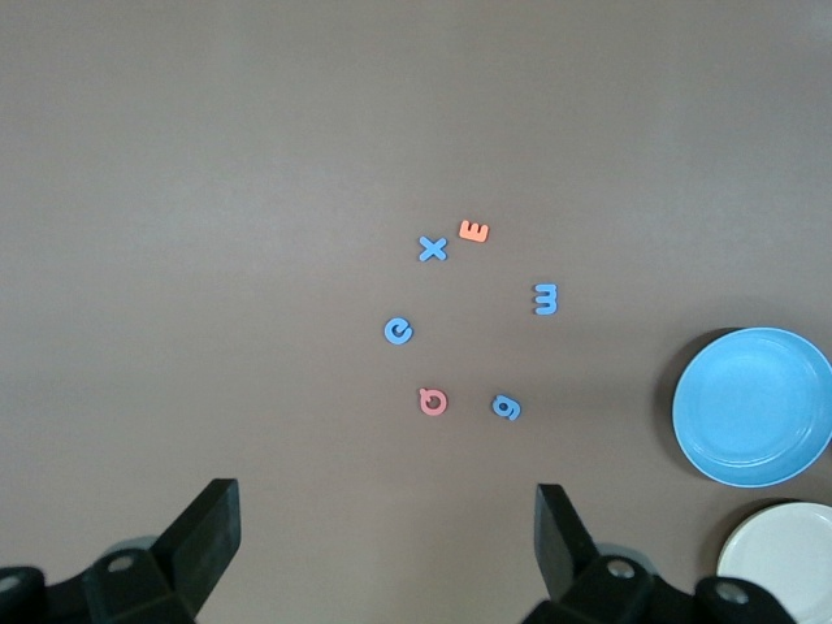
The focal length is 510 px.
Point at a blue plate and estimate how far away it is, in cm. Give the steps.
Pixel: (750, 406)
Edge pixels: (751, 328), (751, 488)
Size in the image = 488 - 328 = 160 px
True size ~ 19.7 cm
Depth = focal length * true size / size in the image = 510 * 19.7 / 160 = 62.8 cm
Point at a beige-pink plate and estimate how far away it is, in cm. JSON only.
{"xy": [780, 560], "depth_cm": 63.9}
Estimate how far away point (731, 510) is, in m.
0.639
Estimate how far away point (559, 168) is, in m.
0.599
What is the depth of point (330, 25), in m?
0.586
